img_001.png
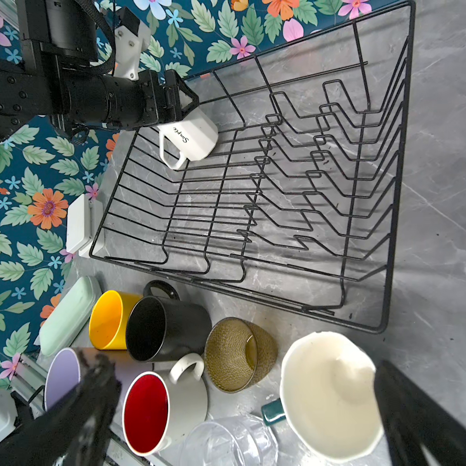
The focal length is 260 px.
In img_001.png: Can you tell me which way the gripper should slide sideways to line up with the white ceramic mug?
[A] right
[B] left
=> B
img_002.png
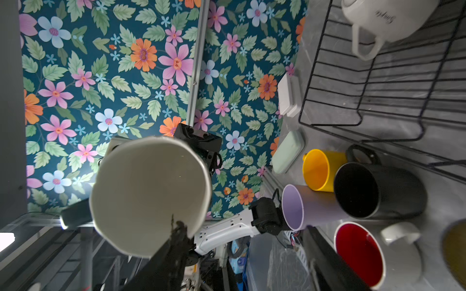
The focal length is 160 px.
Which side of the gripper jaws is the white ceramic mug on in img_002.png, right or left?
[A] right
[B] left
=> A
